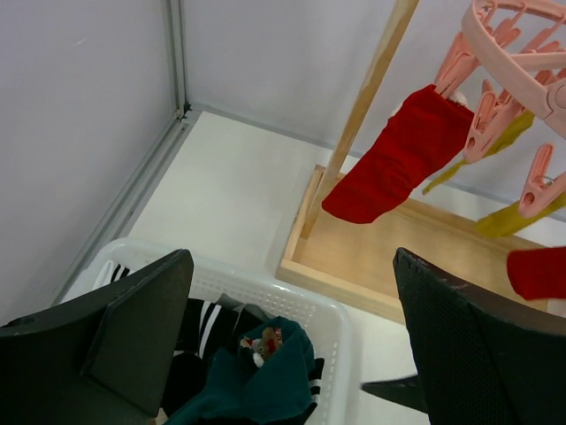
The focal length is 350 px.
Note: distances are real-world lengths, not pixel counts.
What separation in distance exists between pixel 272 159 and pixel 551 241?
0.639 m

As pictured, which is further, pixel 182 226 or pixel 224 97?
pixel 224 97

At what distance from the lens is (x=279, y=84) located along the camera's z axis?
72.6 cm

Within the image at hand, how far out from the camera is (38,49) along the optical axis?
1.274ft

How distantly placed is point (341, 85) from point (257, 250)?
369 mm

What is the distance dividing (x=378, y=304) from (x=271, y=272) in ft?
0.600

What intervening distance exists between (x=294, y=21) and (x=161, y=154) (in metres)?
0.372

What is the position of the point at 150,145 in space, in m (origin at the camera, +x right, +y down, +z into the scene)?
(-0.293, -0.144, 0.738)

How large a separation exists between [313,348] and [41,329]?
1.505 feet

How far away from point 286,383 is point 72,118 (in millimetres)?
453

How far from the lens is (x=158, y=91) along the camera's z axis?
2.313 feet

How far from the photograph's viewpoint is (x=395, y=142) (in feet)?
1.292

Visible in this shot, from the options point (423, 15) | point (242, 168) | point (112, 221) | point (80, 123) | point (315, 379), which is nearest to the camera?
point (315, 379)

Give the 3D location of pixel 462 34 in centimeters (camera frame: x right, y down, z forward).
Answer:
(17.0, -17.4, 33.2)

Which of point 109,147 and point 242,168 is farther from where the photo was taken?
point 242,168

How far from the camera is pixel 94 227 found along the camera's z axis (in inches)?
24.27

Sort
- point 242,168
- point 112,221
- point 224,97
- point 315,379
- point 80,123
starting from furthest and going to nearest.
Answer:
point 224,97
point 242,168
point 112,221
point 80,123
point 315,379

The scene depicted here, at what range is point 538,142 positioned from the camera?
2.270 feet

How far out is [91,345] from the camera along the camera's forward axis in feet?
0.259

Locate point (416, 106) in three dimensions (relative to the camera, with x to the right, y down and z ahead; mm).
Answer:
(139, -114, 368)

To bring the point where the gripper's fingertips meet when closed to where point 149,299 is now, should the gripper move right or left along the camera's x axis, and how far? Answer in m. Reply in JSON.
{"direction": "left", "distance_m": 0.044}

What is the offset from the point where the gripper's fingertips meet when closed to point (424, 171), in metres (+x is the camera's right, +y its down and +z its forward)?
(0.156, -0.067, 0.244)

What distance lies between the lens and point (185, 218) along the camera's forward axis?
2.030 feet

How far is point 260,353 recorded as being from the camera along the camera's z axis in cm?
44.0

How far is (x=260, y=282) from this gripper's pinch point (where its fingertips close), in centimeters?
32.8

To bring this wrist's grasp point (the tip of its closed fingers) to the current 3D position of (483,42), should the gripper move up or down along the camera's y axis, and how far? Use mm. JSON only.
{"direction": "up", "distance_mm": 163}

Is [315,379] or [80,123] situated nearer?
[315,379]
